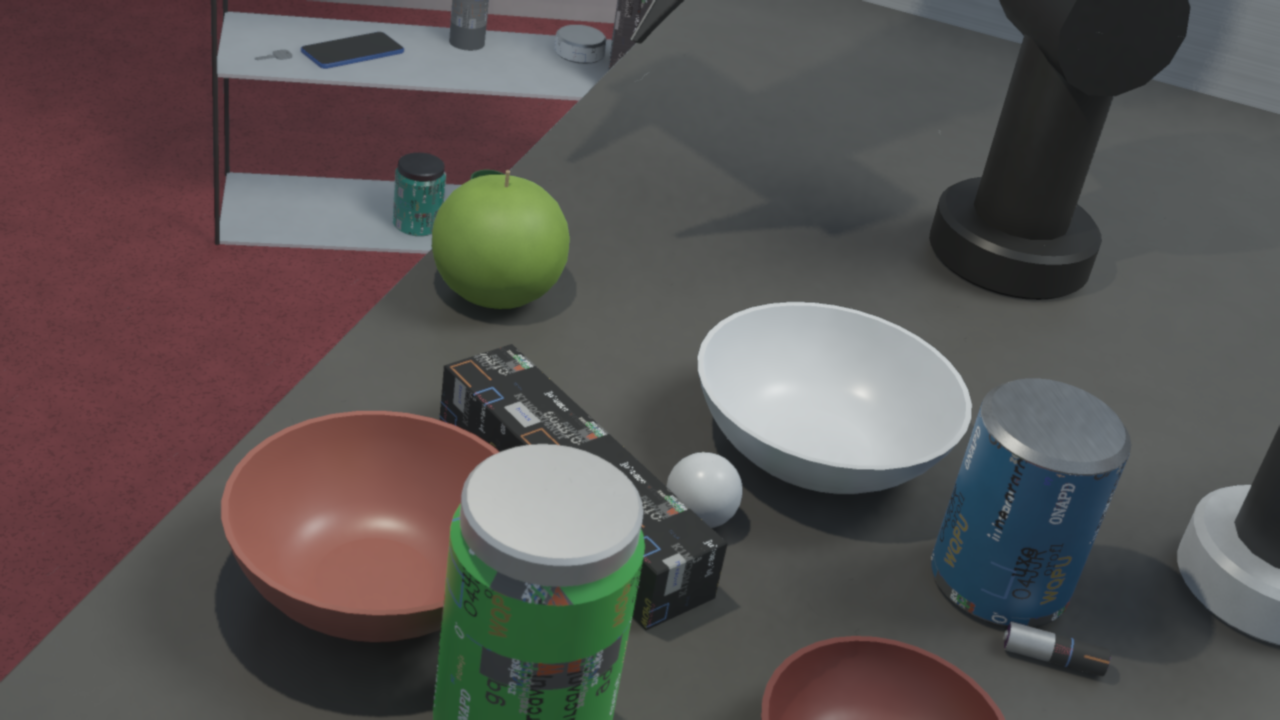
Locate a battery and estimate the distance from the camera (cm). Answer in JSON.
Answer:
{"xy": [1057, 649], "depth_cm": 79.1}

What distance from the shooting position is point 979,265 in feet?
3.53

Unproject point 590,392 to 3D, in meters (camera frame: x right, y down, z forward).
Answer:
(-0.029, 0.019, 0.930)

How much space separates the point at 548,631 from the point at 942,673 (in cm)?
21.5

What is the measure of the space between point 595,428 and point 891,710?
21.1 cm

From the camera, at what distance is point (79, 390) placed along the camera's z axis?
7.517ft

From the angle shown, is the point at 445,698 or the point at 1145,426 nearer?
the point at 445,698

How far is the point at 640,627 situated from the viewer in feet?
2.56

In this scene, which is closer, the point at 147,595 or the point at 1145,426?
the point at 147,595

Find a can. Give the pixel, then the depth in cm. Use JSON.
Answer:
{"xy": [1029, 501], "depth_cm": 76.6}

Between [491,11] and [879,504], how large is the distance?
282.9cm

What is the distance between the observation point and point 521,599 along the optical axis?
2.027ft

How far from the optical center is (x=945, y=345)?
3.358 feet

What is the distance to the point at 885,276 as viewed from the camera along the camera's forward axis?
1083mm

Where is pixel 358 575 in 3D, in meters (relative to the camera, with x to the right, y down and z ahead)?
(-0.137, 0.105, 0.776)

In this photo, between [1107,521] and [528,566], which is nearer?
[528,566]

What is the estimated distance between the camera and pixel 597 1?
3.56 metres

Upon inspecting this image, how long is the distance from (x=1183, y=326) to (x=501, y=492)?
2.035 feet

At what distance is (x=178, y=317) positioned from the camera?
2.47 meters
